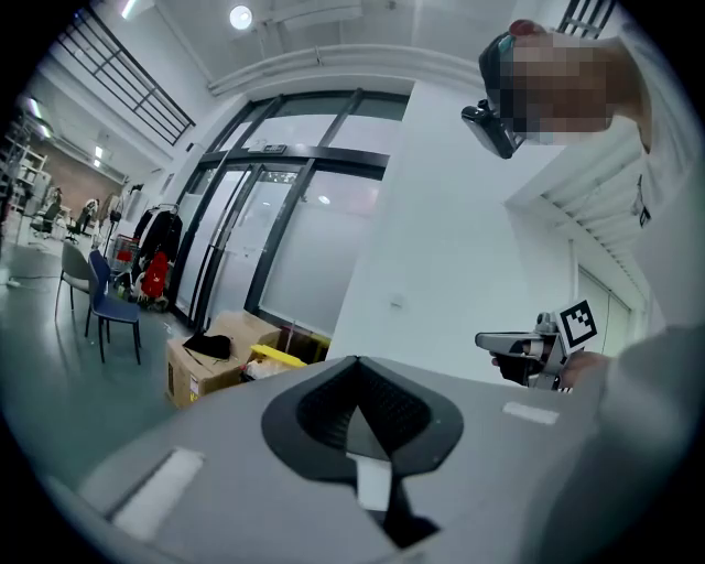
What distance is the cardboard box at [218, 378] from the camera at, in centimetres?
71.7cm

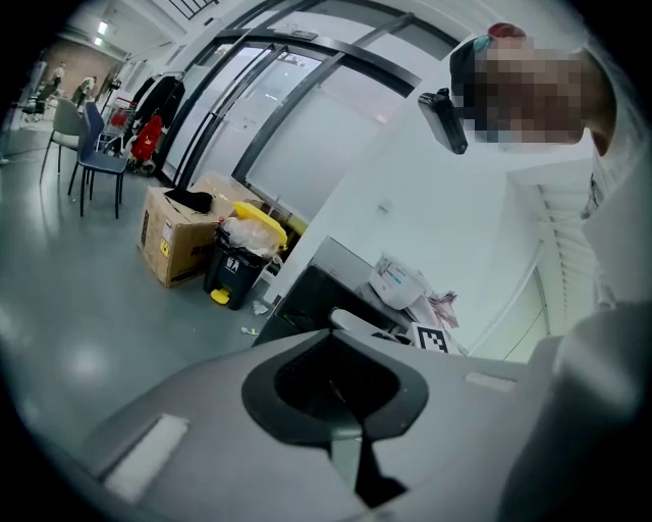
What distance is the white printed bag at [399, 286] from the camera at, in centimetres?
30.3cm

